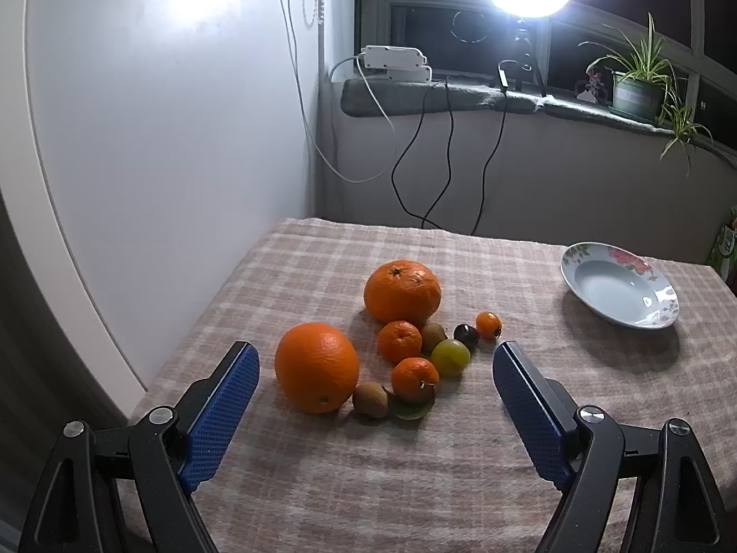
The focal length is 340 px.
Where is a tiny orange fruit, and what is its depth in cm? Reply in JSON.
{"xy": [415, 375], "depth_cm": 24.1}
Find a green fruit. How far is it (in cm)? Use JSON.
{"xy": [452, 355], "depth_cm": 26.6}
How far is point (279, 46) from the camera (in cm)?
45.1
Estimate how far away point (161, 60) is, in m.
0.226
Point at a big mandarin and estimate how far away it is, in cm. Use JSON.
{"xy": [316, 360], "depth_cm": 22.1}
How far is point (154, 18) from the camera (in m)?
0.197
